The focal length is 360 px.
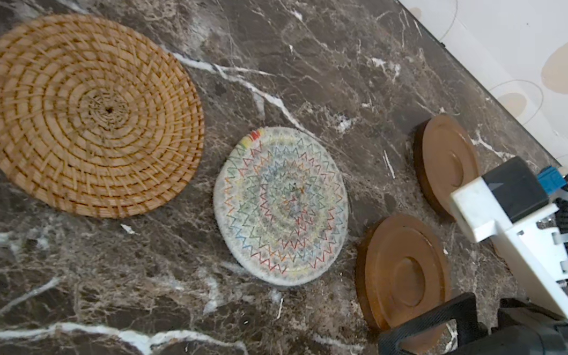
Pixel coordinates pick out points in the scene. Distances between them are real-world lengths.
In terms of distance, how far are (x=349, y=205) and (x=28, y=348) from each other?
214 mm

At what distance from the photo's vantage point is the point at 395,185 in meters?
0.330

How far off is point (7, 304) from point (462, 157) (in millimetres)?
393

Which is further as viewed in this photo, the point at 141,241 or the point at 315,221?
the point at 315,221

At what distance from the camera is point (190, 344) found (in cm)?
20.4

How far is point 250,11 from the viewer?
0.948 ft

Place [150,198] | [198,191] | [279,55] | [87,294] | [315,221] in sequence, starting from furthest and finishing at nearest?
1. [279,55]
2. [315,221]
3. [198,191]
4. [150,198]
5. [87,294]

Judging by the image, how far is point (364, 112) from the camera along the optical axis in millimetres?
331

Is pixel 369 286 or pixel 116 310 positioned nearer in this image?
pixel 116 310

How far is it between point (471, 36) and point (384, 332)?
0.393 meters

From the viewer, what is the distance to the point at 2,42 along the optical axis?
19.5cm

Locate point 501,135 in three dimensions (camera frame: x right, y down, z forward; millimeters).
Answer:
(302, -54, 472)

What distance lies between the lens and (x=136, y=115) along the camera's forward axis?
0.218 metres

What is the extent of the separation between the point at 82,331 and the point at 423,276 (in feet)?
0.829

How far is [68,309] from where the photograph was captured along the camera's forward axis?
0.182 m

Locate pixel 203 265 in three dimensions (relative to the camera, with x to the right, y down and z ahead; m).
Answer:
(-0.046, 0.049, 0.219)

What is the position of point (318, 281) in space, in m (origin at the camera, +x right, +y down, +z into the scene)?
(0.026, 0.072, 0.259)

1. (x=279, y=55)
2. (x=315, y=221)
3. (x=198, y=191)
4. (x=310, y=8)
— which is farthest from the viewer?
(x=310, y=8)

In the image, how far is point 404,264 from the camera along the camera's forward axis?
0.979 feet

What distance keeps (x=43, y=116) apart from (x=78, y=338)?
10.3 centimetres

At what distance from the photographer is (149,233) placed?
0.687 ft

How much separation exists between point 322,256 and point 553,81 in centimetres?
47.0

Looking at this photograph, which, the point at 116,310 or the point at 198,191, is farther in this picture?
the point at 198,191
